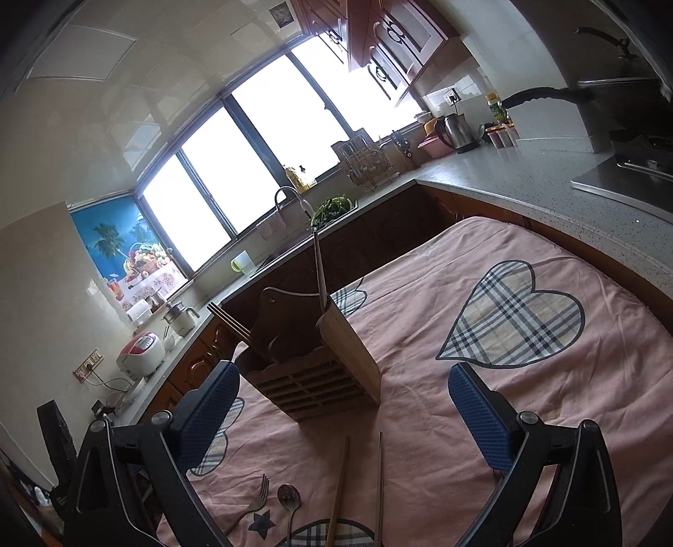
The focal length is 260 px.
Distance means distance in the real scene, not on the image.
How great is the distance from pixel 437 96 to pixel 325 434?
190.7 centimetres

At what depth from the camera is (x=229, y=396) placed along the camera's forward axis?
0.096 m

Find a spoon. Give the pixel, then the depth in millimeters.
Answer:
[290, 498], 219 millimeters

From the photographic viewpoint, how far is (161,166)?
179.1 cm

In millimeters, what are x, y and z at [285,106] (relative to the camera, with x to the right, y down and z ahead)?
(-446, -1450, 1653)

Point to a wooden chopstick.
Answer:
(338, 488)

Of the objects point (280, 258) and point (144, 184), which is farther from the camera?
point (144, 184)

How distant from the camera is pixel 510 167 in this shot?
55.1 cm

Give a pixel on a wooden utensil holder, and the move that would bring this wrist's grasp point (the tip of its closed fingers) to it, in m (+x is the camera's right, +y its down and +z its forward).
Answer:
(313,361), offset (-0.032, 0.042, 0.143)

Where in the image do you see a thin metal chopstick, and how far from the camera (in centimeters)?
(379,484), 19.8 centimeters

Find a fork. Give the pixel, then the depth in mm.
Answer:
[259,500], 238 mm

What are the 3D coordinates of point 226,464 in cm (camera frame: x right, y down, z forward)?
(-19.0, 28.8, 32.3)

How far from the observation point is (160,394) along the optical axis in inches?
34.52

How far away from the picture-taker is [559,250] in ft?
0.936

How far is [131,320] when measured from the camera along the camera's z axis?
1.339 meters

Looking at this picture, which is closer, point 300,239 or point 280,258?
point 280,258

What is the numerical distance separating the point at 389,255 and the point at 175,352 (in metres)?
1.282

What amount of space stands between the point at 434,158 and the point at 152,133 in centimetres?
214.8

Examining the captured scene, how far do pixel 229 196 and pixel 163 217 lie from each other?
795 mm

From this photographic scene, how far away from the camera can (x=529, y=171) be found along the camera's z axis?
456 mm

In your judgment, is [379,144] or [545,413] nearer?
[545,413]

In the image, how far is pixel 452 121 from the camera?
1054 millimetres
